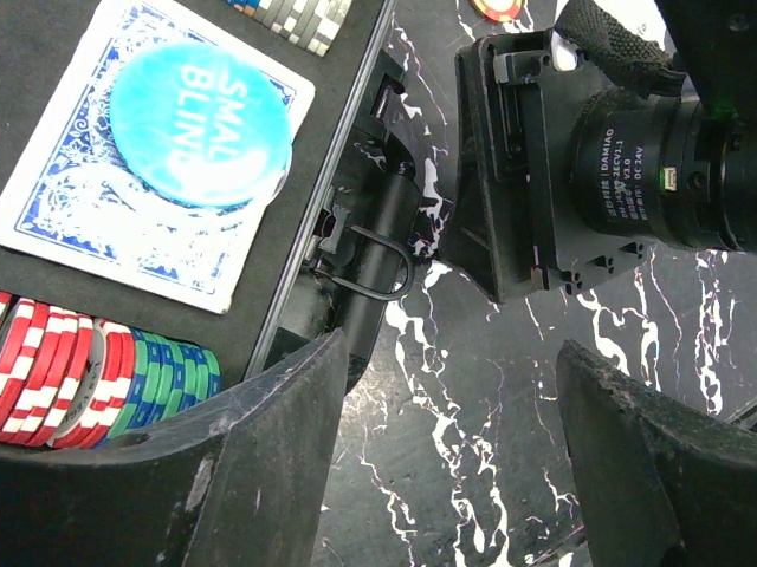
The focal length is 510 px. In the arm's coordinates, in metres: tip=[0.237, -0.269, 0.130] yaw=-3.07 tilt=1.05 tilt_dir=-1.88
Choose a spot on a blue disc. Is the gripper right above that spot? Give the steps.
Blue disc: at (198, 111)
Spot straight below the gripper: (320, 337)
Error right in the image ~ -0.064 m
Error up in the image ~ 0.070 m
Image right, in the arm's axes = (cos(yaw), sin(yaw)) = (cos(-3.07), sin(-3.07)) = (-0.997, -0.072)
Image up, in the arm's axes = (-sin(yaw), cos(yaw)) = (0.072, -0.997)
Move = error right * image right + error up * image up = -0.064 * (-0.997, -0.072) + 0.070 * (0.072, -0.997) = (0.069, -0.065) m
New position = tip + move = (0.237, -0.269) + (0.069, -0.065) = (0.306, -0.334) m
Distance to move = sqrt(0.069**2 + (-0.065)**2) = 0.095 m
Lined up (within 0.02 m)? 0.095 >= 0.02, so no
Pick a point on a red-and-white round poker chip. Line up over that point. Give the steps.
Red-and-white round poker chip: at (56, 321)
Spot straight below the gripper: (320, 337)
Error right in the image ~ -0.097 m
Error up in the image ~ 0.008 m
Image right, in the arm's axes = (cos(yaw), sin(yaw)) = (cos(-3.07), sin(-3.07)) = (-0.997, -0.072)
Image up, in the arm's axes = (-sin(yaw), cos(yaw)) = (0.072, -0.997)
Move = error right * image right + error up * image up = -0.097 * (-0.997, -0.072) + 0.008 * (0.072, -0.997) = (0.097, -0.001) m
New position = tip + move = (0.237, -0.269) + (0.097, -0.001) = (0.334, -0.270) m
Distance to move = sqrt(0.097**2 + (-0.001)**2) = 0.097 m
Lined up before moving (within 0.02 m)? 0.097 >= 0.02, so no
